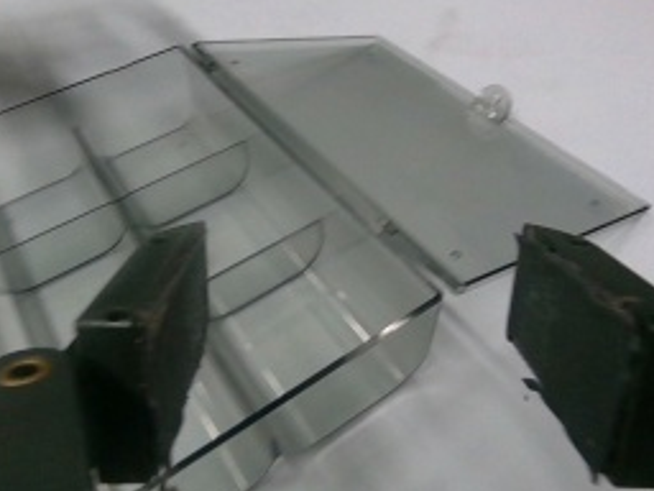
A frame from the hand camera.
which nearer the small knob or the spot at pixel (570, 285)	spot at pixel (570, 285)
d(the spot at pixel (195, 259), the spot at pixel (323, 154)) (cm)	19
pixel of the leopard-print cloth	leopard-print cloth not found
